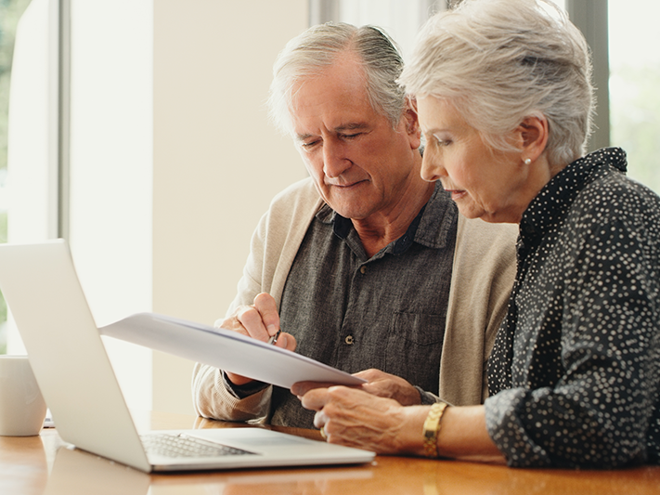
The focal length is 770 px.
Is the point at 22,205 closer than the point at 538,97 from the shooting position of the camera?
No

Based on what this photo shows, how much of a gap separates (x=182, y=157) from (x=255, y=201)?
12.2 inches

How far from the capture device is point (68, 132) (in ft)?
11.3

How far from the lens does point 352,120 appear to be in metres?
1.62

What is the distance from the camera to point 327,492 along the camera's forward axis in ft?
2.70

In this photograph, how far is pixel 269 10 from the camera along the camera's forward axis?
2809mm

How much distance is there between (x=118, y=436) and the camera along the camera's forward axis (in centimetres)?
94

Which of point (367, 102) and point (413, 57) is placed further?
point (367, 102)

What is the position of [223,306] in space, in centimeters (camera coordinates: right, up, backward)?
(-38, -21, -275)

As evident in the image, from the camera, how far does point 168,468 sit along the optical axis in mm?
912

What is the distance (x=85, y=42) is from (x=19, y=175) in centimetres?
68

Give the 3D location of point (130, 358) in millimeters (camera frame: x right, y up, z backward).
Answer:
(-748, -414, -2871)

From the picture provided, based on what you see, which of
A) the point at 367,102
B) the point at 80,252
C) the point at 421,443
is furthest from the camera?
the point at 80,252

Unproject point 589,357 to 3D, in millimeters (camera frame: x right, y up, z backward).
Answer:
(305, -129, -898)

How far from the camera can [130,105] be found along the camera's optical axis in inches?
112

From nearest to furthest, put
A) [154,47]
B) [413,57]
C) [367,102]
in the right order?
[413,57], [367,102], [154,47]

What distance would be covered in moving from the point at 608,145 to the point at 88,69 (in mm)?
2157

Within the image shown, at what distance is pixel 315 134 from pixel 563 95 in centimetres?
62

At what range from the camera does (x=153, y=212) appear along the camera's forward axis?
8.66ft

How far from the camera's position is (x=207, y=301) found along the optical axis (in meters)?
2.72

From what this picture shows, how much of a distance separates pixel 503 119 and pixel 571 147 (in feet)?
0.45

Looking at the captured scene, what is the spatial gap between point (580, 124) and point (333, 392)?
0.56 meters
